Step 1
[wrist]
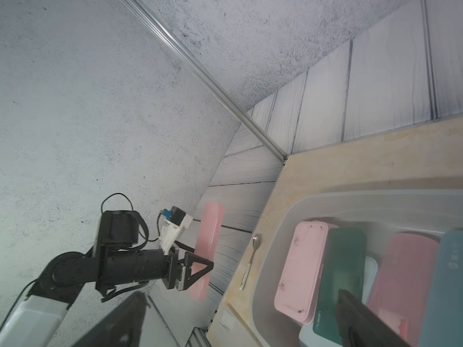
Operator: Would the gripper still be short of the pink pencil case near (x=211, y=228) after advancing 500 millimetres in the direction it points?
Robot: no
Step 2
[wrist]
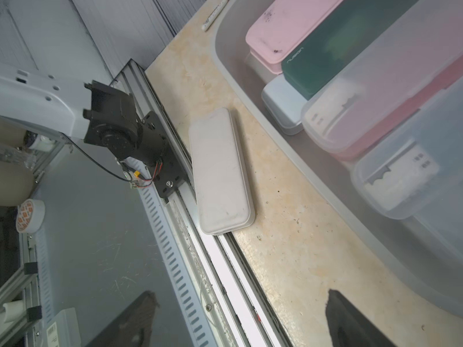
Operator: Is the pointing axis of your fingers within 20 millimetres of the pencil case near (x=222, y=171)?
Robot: no
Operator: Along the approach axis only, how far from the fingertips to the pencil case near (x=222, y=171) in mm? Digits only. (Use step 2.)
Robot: 230
